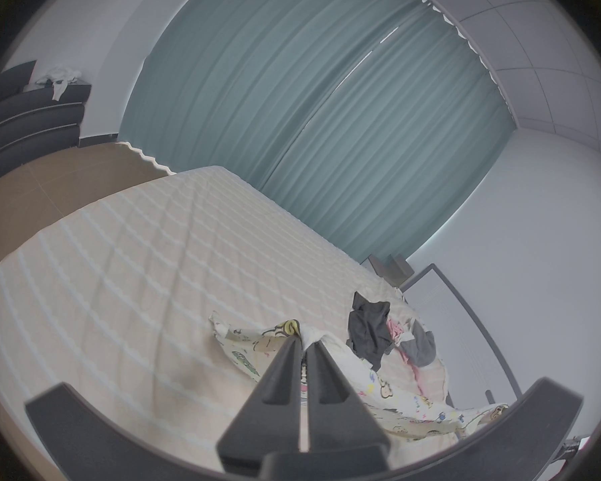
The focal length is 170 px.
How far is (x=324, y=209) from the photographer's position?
5.030ft

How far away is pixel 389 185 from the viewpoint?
1.398 m

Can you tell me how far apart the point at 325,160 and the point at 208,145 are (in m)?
1.006

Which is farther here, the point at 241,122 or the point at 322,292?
the point at 241,122

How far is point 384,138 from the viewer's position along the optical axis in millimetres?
1208

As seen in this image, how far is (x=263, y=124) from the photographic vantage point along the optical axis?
1193mm

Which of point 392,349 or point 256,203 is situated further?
point 256,203

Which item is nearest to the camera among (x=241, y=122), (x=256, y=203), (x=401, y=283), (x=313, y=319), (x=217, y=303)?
(x=217, y=303)

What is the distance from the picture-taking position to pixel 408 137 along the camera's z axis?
118.7 cm

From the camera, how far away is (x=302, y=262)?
2.829 feet

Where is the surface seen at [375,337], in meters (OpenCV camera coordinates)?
(0.325, 0.418, 0.653)

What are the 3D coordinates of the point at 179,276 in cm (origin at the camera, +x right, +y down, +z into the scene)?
(-31.8, 9.3, 39.6)

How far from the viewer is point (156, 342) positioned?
0.812ft

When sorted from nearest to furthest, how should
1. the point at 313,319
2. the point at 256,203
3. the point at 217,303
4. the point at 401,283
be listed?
the point at 217,303, the point at 313,319, the point at 256,203, the point at 401,283

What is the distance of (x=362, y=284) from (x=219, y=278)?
3.132 ft

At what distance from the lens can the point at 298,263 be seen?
2.738 feet

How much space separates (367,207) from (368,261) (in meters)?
0.633

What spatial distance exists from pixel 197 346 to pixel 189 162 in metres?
1.613

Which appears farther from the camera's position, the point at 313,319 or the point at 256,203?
the point at 256,203

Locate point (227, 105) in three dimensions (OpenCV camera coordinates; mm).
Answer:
(-586, -1084, 1125)

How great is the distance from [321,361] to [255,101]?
158.1cm

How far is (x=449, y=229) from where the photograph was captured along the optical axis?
1.452 m

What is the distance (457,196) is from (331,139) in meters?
1.439
